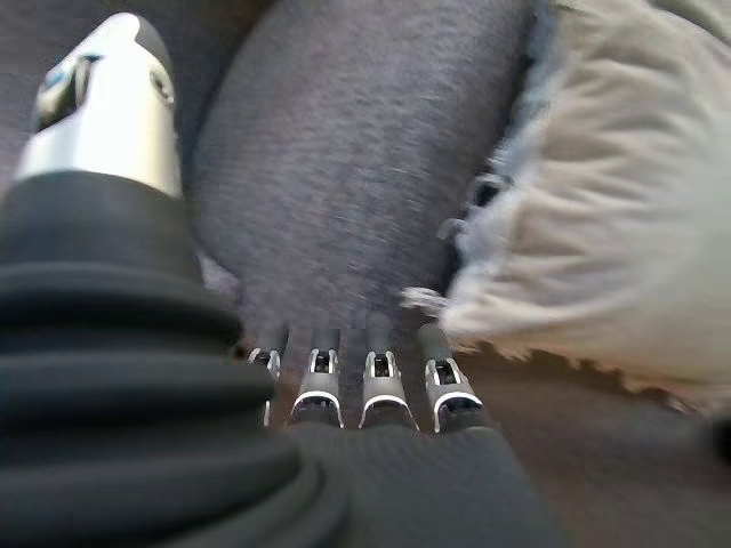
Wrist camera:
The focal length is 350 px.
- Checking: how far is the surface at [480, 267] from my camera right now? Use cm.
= 25.5
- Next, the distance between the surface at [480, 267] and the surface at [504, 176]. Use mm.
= 71
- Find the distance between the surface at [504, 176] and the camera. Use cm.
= 26.6
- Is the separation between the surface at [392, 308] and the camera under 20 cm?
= no
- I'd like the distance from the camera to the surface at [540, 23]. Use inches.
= 11.2
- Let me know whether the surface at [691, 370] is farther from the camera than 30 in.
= no
